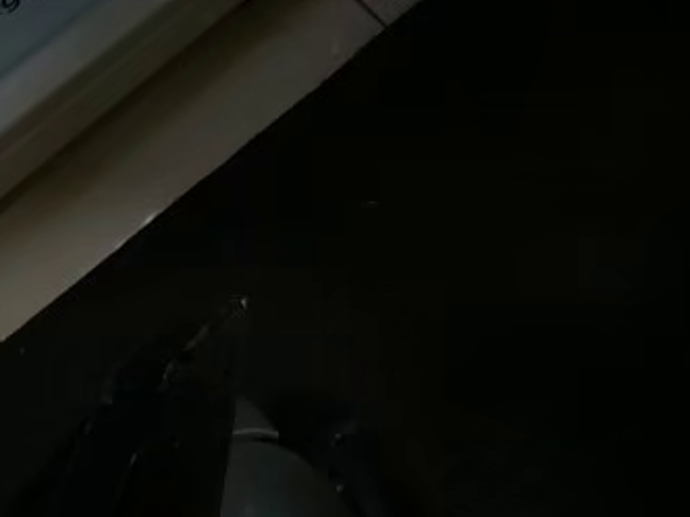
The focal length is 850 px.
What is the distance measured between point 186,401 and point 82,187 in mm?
404

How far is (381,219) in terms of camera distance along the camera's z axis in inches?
18.74

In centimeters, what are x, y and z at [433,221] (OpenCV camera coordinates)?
(5.0, -2.1, 47.6)

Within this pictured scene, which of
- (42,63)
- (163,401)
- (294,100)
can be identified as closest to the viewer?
(163,401)

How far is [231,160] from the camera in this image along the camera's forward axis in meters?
0.479

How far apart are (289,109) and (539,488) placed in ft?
0.825

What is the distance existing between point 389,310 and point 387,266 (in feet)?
0.081

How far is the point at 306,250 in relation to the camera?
0.469 metres

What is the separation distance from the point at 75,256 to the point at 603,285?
0.932ft

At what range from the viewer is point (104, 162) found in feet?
1.542

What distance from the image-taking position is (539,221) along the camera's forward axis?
0.477m

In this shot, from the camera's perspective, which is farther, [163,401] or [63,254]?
[63,254]

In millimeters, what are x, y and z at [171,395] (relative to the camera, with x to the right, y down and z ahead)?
(-16, 13, 82)

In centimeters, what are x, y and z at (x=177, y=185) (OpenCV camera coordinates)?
(-9.0, -4.0, 47.4)

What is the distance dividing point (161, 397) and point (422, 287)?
38.9cm

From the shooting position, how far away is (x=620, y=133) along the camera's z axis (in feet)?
1.618

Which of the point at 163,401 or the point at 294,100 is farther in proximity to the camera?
the point at 294,100

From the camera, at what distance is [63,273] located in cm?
45.4

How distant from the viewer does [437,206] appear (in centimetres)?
47.9

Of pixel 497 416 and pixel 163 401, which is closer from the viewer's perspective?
pixel 163 401

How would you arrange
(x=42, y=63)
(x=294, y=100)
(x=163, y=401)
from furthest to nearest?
1. (x=294, y=100)
2. (x=42, y=63)
3. (x=163, y=401)

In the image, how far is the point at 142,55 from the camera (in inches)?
16.90

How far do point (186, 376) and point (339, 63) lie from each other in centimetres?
43.6
